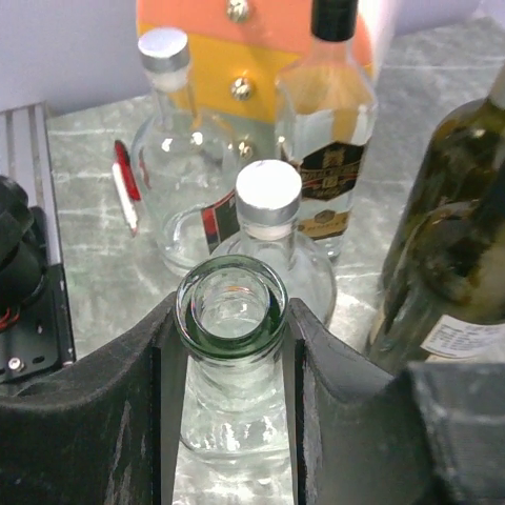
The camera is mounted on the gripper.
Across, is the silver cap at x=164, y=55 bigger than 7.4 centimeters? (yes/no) no
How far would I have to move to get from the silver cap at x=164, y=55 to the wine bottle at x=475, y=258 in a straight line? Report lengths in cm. About 22.1 centimeters, straight-line.
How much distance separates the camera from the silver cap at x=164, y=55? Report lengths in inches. That's 11.5 inches.
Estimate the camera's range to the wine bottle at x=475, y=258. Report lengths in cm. Approximately 22.9 centimeters.
